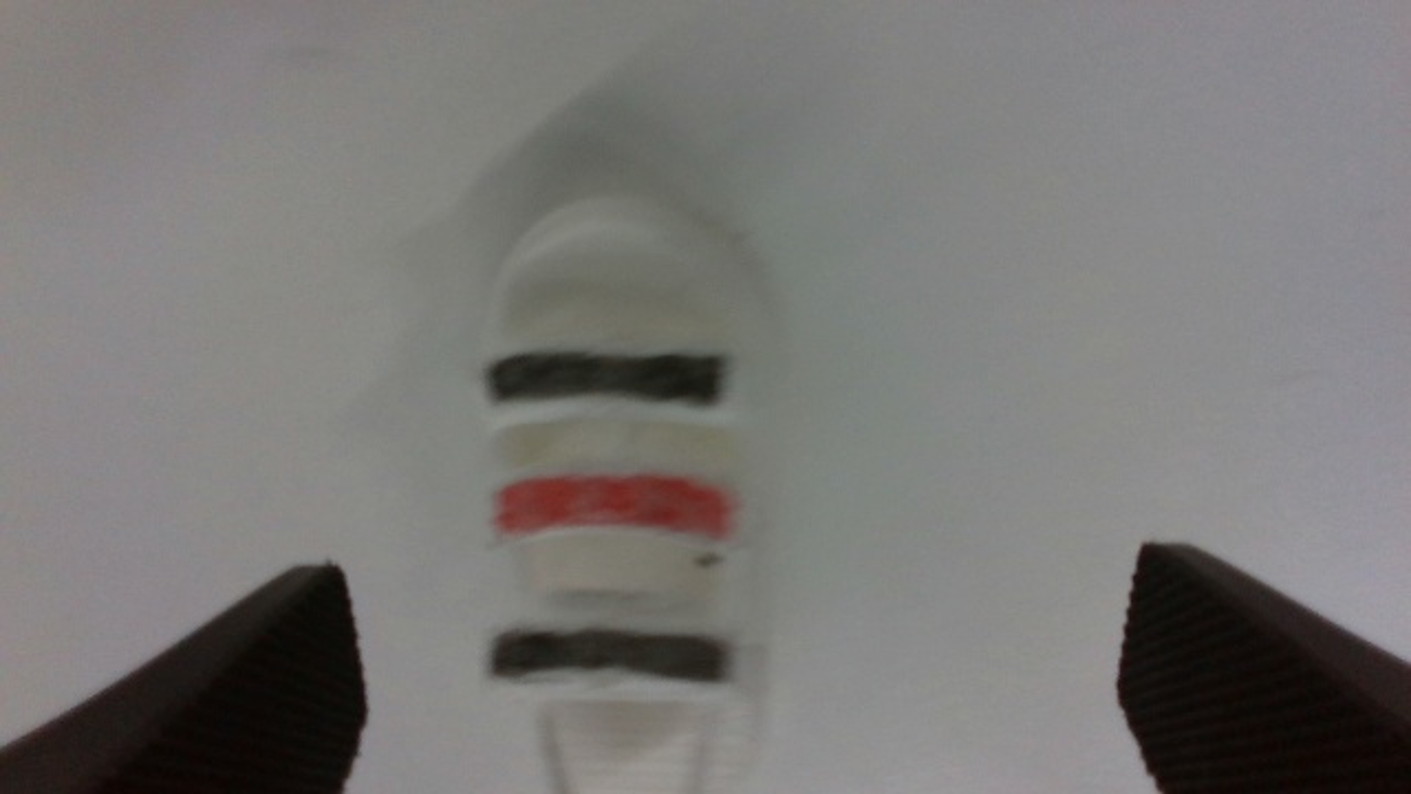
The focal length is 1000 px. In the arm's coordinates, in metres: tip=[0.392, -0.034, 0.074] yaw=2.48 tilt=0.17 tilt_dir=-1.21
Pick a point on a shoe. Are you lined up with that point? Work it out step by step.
Shoe: pixel (611, 508)
Going straight down, the gripper lands at: (801, 437)
Error right in the picture ~ -0.028 m
Error up in the picture ~ 0.001 m
Picture right, in the arm's axes = (cos(yaw), sin(yaw)) = (cos(2.48), sin(2.48)) = (-0.789, 0.614)
Picture up, in the arm's axes = (-sin(yaw), cos(yaw)) = (-0.614, -0.789)
Move = error right * picture right + error up * picture up = -0.028 * (-0.789, 0.614) + 0.001 * (-0.614, -0.789) = (0.021, -0.018) m
Goal = tip + move = (0.392, -0.034) + (0.021, -0.018) = (0.413, -0.052) m
Distance to move = sqrt(0.021**2 + (-0.018)**2) = 0.028 m
Lined up (within 0.02 m)? 0.028 >= 0.02, so no
